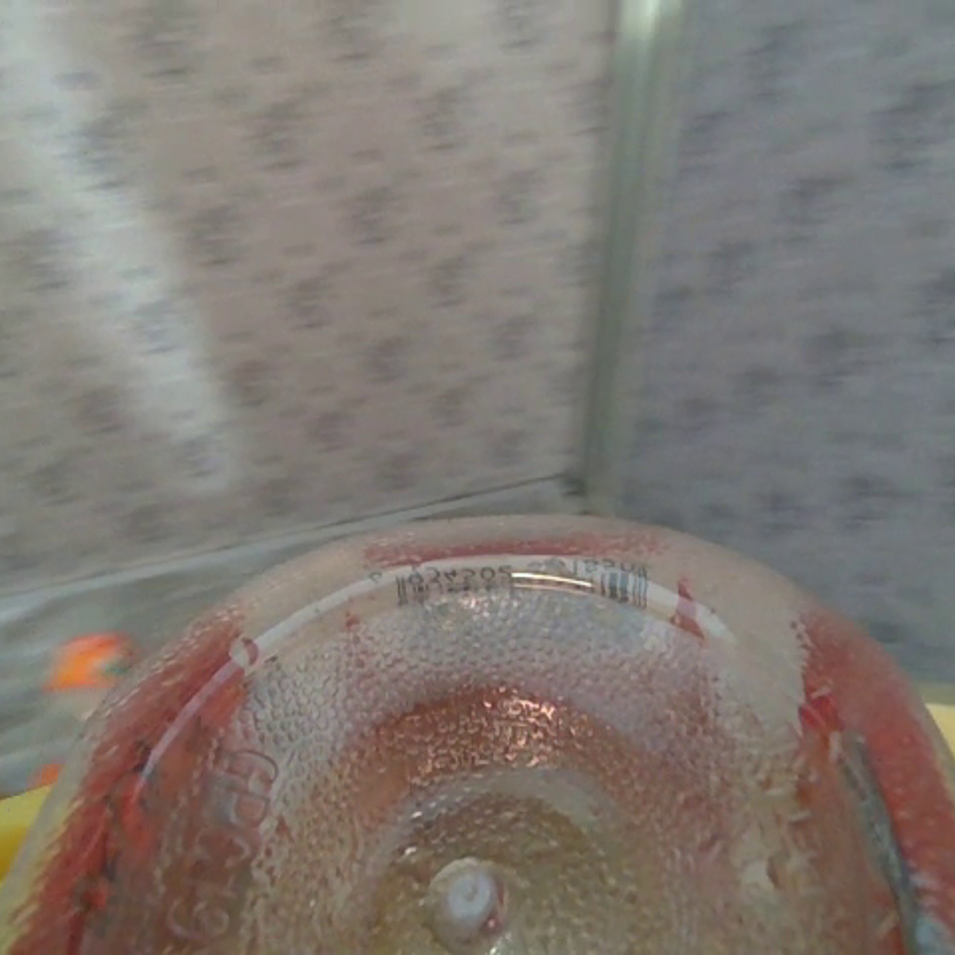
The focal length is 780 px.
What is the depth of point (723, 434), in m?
0.584
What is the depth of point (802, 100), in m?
0.429
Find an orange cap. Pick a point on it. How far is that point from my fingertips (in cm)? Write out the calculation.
Where the fingertips would meet: pixel (498, 772), depth ~ 9.3 cm
Orange cap: pixel (92, 661), depth ~ 57.3 cm
Forward = object depth - fingertip depth = 57.3 - 9.3 = 48.0 cm
Right of the fingertips ~ -29.6 cm
Down from the fingertips ~ 10.0 cm
Straight-line distance = sqrt(forward**2 + right**2 + down**2) = sqrt(48.0**2 + (-29.6)**2 + 10.0**2) = 57.3 cm
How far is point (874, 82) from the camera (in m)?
0.380
